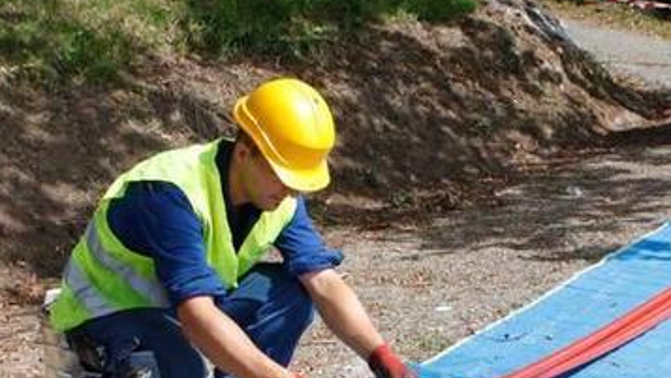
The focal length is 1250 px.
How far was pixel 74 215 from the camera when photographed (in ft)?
23.5

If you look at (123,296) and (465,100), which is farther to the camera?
(465,100)

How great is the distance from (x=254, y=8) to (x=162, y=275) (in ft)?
21.2

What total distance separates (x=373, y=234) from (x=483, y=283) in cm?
141

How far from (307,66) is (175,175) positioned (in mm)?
5945

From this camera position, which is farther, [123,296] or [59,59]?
[59,59]

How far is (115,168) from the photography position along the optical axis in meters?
7.53

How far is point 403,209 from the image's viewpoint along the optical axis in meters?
8.16

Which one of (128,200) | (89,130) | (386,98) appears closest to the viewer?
(128,200)

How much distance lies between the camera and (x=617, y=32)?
17243 millimetres

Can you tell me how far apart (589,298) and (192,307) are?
2898 mm

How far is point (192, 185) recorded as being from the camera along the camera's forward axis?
3.42 m

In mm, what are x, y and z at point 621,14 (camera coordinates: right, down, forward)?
(4351, -2675, 18755)

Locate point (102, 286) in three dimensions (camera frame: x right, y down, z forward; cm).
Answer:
(-63, 27, 357)

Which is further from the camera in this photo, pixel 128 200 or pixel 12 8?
pixel 12 8

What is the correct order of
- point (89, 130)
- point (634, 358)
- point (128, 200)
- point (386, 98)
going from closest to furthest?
point (128, 200) → point (634, 358) → point (89, 130) → point (386, 98)

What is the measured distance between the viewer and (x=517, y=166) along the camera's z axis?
31.1 feet

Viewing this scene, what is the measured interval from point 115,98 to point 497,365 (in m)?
3.98

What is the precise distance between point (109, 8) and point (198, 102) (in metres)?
1.12

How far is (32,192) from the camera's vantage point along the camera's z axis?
281 inches

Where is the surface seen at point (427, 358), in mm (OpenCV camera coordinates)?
(370, 678, 5029)

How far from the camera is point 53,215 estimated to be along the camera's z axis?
23.2 feet

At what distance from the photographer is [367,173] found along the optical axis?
27.9 ft
